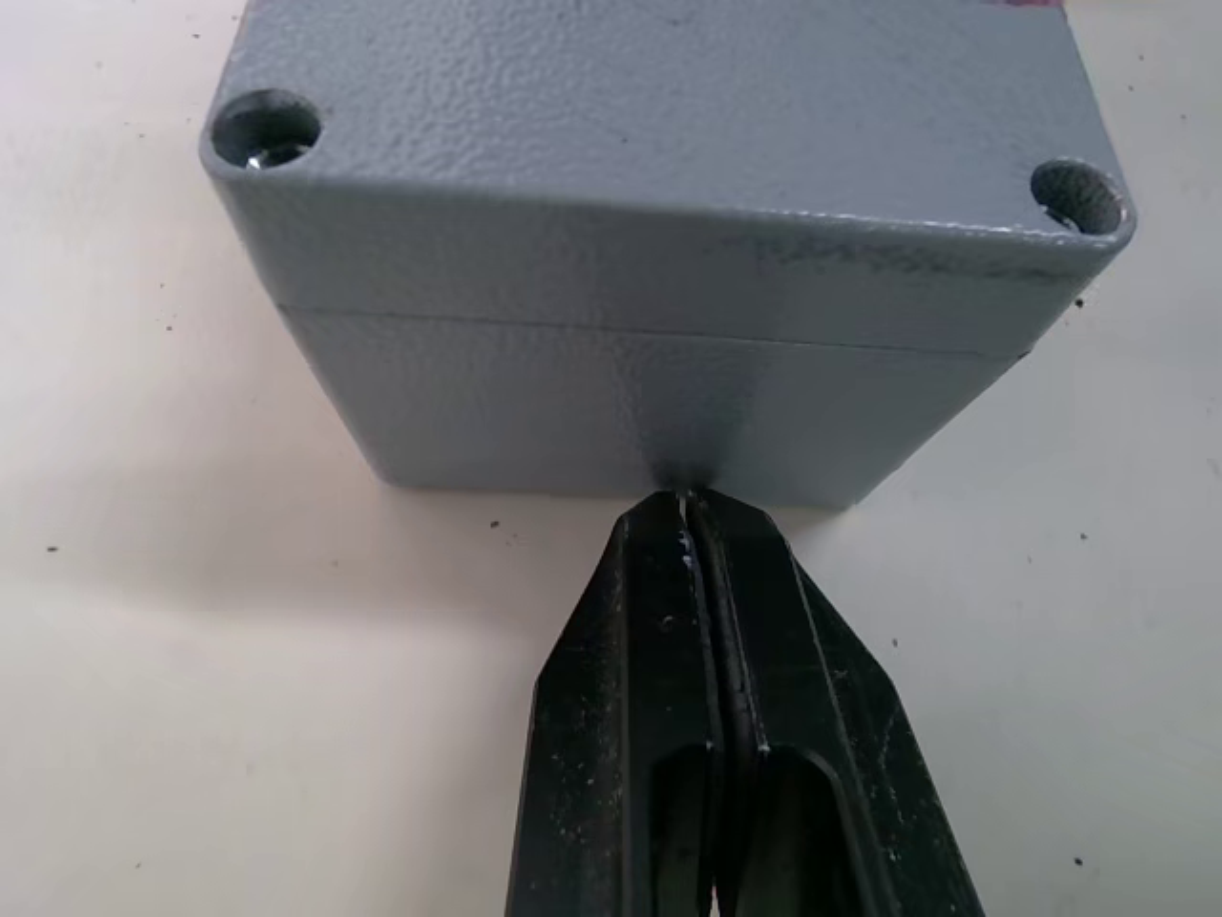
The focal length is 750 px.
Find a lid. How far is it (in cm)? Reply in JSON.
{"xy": [667, 115], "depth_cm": 5.8}
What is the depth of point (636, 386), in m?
0.073
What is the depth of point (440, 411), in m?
0.079
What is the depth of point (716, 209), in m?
0.054
